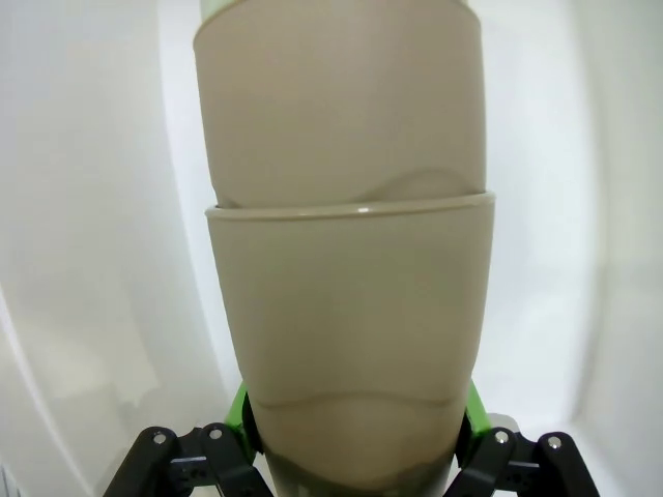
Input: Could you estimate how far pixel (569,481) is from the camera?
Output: 6.6 cm
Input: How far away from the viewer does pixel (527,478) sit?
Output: 8.0 cm
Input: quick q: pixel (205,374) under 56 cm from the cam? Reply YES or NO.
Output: YES
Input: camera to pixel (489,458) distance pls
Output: 8.1 cm
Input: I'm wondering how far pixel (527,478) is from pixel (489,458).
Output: 1.6 cm
